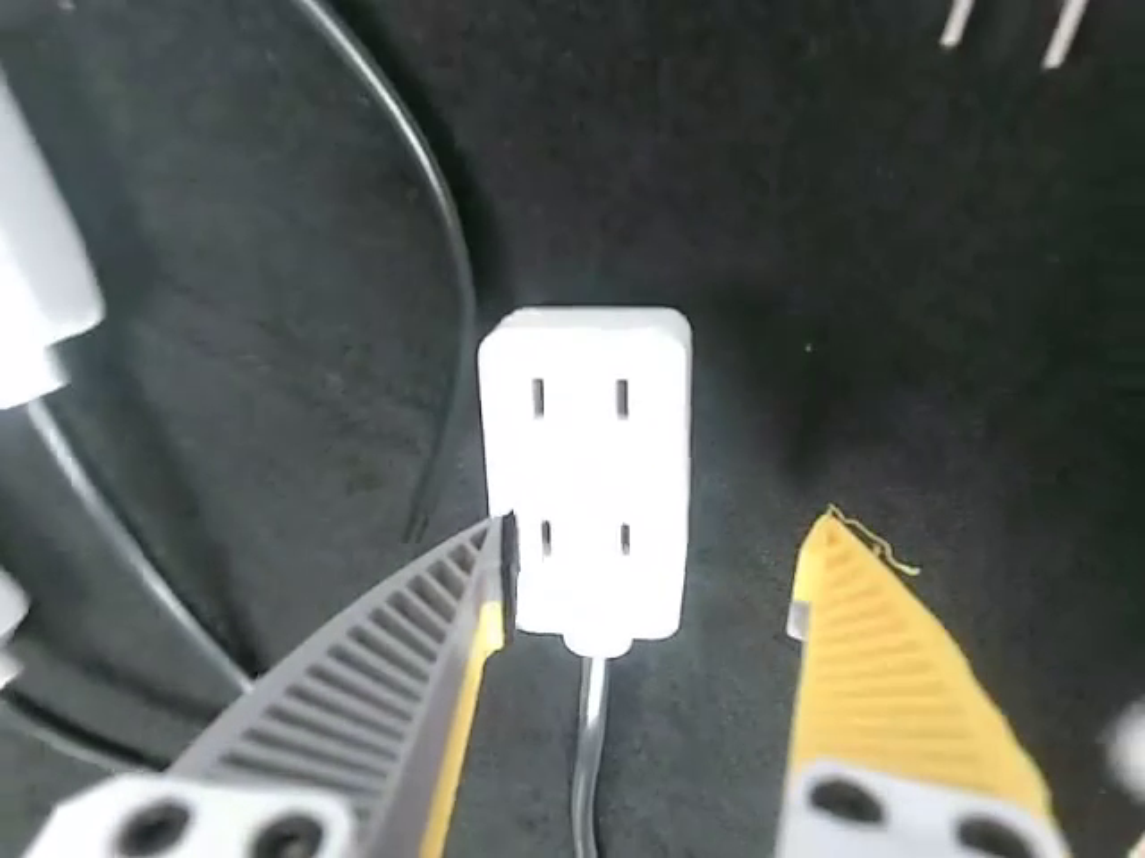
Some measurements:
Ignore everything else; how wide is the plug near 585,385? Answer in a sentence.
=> Edge to edge, the plug near 585,385 spans 0.033 m.
